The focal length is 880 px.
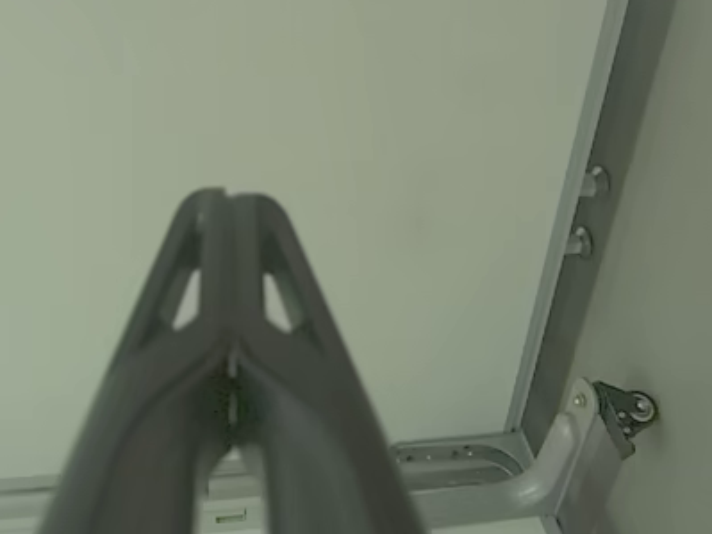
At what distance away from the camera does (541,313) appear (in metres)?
1.129

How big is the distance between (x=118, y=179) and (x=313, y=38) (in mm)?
248

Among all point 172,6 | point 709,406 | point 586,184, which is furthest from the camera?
point 586,184

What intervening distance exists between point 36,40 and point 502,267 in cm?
59.1

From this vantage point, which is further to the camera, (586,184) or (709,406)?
(586,184)

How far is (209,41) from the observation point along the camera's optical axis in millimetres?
805

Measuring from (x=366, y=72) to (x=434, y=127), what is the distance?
0.102 metres

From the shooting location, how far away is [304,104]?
2.849 ft

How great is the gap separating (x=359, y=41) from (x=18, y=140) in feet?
1.151

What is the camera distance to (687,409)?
98.4 centimetres

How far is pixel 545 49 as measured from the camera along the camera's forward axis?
2.899 ft

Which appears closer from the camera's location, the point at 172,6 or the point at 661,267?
the point at 172,6

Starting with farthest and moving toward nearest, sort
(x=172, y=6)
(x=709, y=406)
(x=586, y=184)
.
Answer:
1. (x=586, y=184)
2. (x=709, y=406)
3. (x=172, y=6)

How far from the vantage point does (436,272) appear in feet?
3.455

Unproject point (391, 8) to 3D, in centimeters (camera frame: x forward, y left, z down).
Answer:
(82.1, -3.4, -24.5)

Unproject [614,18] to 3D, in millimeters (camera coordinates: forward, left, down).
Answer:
(878, -249, -243)

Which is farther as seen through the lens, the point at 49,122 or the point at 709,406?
the point at 709,406

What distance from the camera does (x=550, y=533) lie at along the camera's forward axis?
1142mm

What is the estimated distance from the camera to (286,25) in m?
0.810

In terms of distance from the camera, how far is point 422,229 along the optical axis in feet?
3.296

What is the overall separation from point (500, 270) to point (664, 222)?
18.5 centimetres

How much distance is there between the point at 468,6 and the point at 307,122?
189 mm

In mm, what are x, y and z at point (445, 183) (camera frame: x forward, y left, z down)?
(970, -96, -94)
